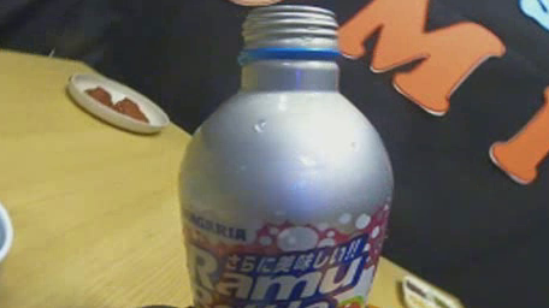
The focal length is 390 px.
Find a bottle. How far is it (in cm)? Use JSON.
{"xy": [287, 165], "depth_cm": 9.2}
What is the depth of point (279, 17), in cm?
9.5
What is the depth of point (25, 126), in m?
0.415
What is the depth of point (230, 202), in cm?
9.5
